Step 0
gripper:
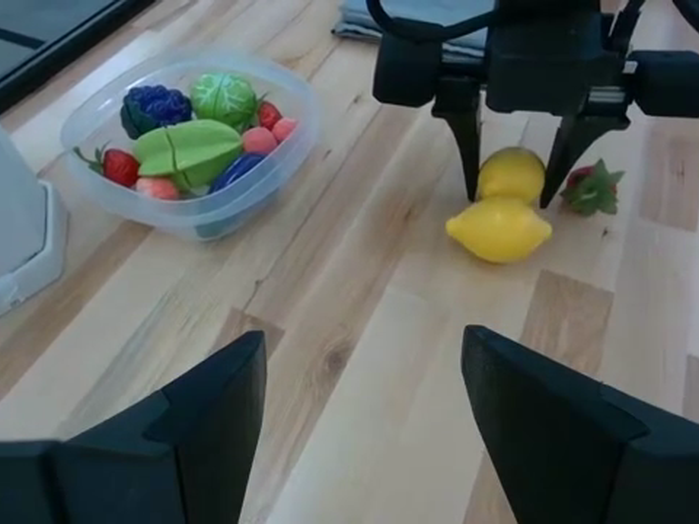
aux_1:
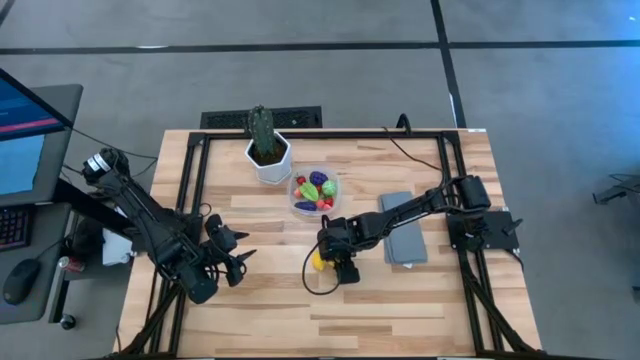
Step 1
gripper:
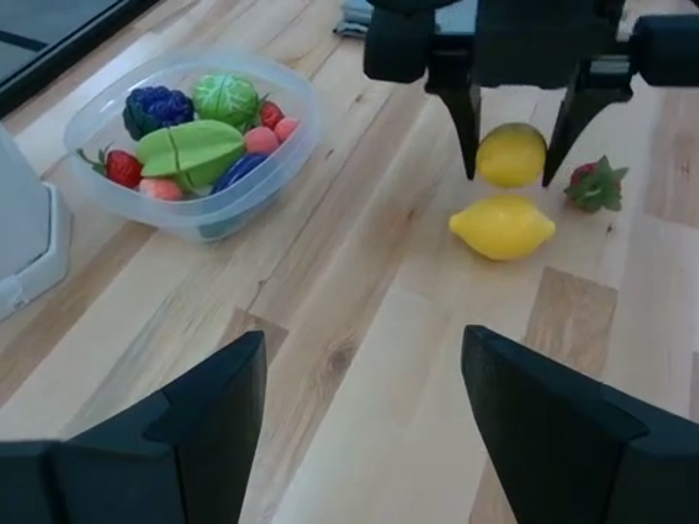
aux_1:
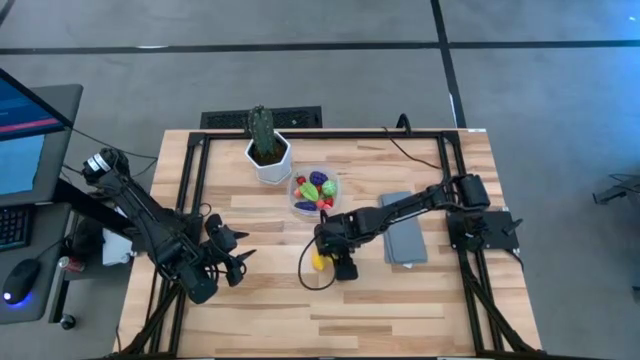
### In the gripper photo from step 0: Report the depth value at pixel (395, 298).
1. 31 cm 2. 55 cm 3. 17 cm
1

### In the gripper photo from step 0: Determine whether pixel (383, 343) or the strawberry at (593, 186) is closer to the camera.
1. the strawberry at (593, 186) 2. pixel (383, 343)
2

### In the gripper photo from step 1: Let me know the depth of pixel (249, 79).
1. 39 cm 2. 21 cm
1

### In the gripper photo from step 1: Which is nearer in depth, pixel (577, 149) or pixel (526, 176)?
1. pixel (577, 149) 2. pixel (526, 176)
2

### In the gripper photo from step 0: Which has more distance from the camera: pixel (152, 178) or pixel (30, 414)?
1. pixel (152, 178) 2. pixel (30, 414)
1

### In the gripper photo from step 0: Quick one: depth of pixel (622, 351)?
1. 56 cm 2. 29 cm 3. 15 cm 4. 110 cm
2

